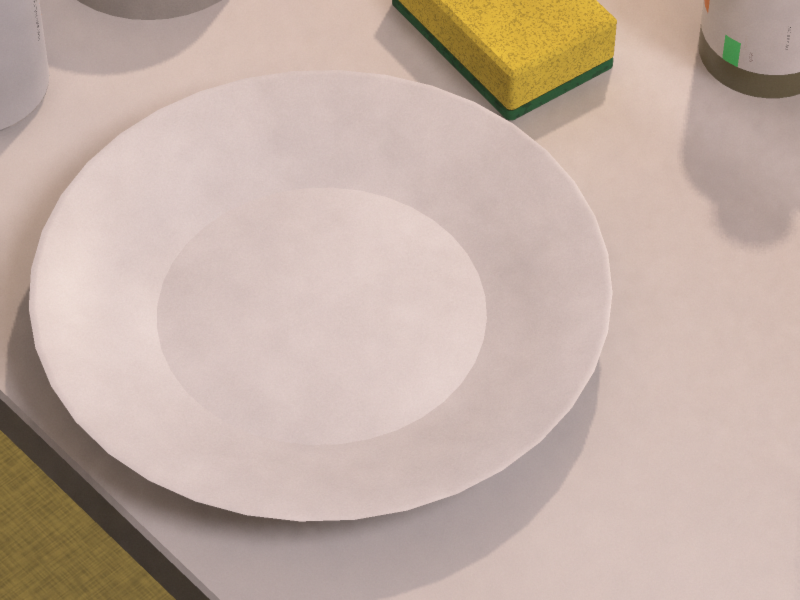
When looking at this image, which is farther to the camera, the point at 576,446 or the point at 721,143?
the point at 721,143

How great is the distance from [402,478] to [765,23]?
0.883 feet

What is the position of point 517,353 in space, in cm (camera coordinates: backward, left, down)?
(-112.7, -4.7, 2.2)

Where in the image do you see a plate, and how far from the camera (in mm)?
(320, 295), 1152 mm

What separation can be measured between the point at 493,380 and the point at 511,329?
0.028 meters

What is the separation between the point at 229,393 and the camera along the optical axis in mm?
1120

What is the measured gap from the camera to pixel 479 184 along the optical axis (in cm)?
118.0

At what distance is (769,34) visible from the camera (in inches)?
47.18

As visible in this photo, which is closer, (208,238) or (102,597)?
(208,238)

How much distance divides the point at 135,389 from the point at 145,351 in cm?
2.3

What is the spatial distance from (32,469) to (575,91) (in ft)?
3.611

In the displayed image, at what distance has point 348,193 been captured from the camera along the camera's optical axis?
1.188 m

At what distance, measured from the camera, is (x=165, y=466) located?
3.535ft

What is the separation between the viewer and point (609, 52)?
122.9 centimetres

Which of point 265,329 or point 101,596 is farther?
point 101,596

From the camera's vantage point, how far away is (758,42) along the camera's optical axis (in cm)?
120.4

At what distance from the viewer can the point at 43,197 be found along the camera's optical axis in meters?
1.191

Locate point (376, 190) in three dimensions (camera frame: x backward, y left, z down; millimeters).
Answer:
(-1188, 10, -47)
